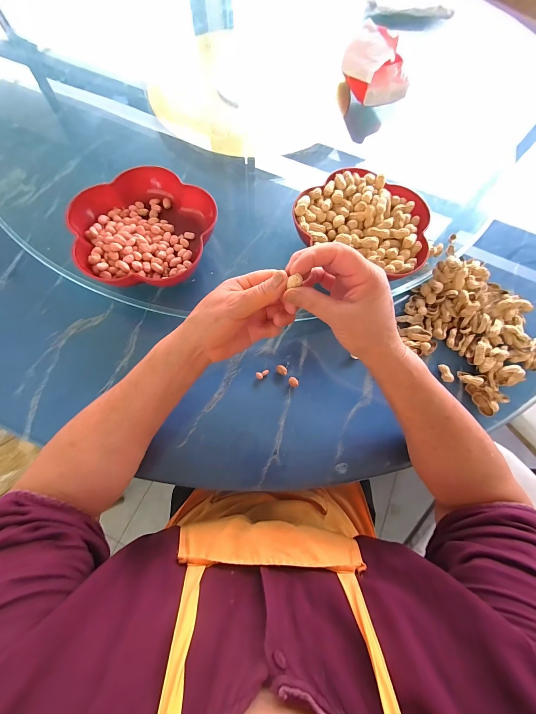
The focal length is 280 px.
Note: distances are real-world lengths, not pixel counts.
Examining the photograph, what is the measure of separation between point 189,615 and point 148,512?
968mm

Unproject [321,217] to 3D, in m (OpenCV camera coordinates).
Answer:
(0.072, -0.188, 0.375)

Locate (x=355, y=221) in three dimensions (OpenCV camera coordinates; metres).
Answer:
(0.115, -0.179, 0.369)

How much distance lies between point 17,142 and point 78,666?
2.268 feet

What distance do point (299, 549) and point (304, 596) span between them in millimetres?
41

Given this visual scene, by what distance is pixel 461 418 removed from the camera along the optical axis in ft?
0.898

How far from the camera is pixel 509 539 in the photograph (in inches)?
9.72

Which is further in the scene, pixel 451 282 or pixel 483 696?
pixel 451 282

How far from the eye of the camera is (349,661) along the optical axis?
0.195 m

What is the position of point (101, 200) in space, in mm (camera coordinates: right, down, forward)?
(-216, -204, 363)

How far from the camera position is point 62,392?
1.163 ft

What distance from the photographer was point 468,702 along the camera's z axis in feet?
0.535

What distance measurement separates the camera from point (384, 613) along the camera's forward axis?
21.9 centimetres

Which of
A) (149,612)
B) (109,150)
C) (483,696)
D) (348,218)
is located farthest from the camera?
(109,150)

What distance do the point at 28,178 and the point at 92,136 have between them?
12.5 cm

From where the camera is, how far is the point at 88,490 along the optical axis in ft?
0.861

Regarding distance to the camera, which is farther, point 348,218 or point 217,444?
point 348,218

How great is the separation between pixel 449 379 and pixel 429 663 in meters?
0.284

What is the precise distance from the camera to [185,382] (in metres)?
0.291

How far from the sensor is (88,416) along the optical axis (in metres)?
0.272

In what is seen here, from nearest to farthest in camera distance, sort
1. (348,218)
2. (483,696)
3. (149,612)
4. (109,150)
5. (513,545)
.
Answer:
(483,696) < (149,612) < (513,545) < (348,218) < (109,150)

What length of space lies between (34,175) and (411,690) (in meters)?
0.748

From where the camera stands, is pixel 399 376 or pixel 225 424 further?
pixel 225 424
